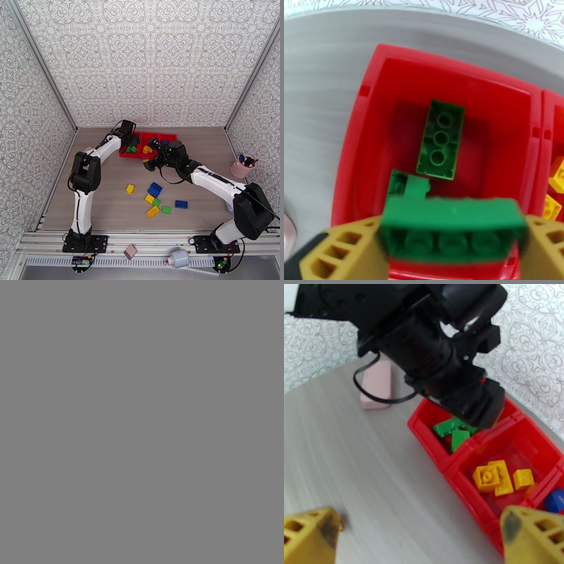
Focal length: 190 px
camera-to-long green brick seen at (452, 220) distance: 7.3 cm.
camera-to-red tray seen at (369, 97) distance: 10.7 cm.
camera-to-point (345, 193) distance: 10.1 cm.
